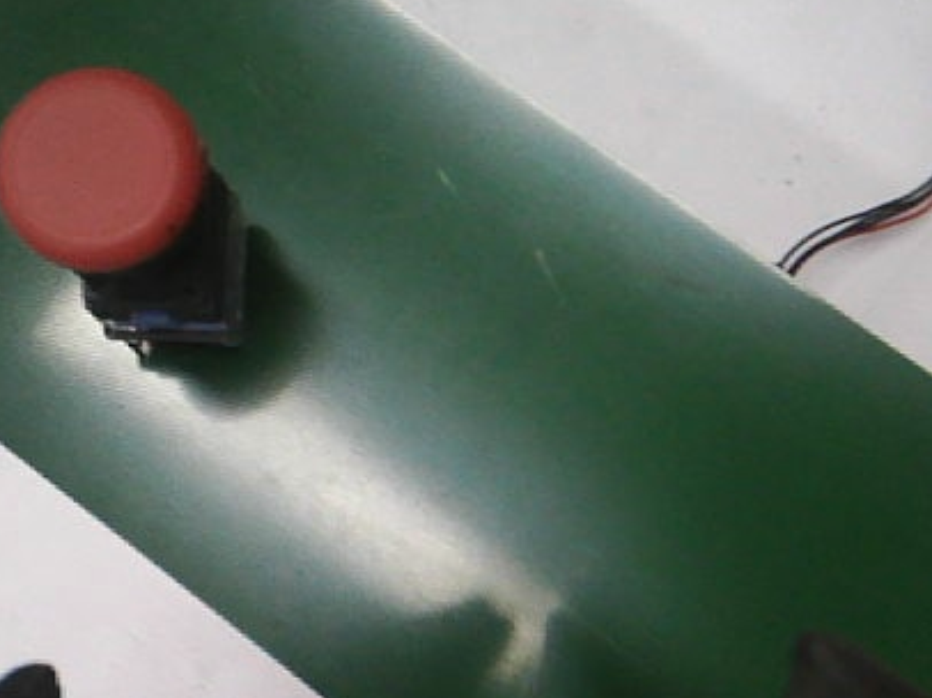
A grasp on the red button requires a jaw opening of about 1.4 inches.
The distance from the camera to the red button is 7.9 inches.
